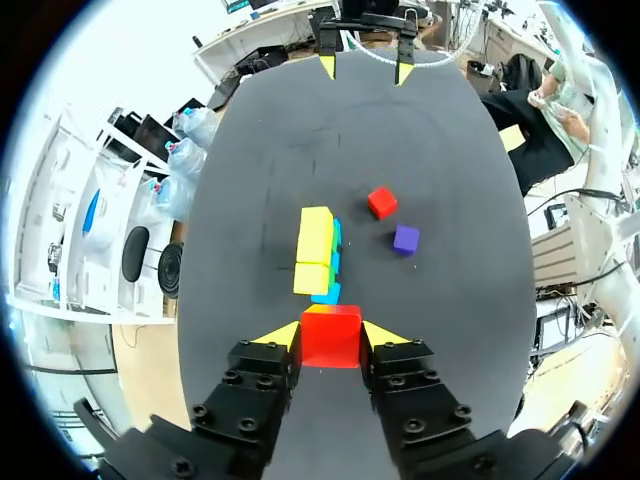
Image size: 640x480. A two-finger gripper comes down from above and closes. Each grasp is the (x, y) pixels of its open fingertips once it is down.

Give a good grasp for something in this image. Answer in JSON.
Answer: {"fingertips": [[367, 216], [395, 196]]}

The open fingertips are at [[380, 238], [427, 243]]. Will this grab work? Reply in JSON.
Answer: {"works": true}

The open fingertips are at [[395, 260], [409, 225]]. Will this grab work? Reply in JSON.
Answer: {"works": true}

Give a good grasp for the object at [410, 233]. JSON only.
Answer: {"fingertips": [[386, 239], [422, 246]]}

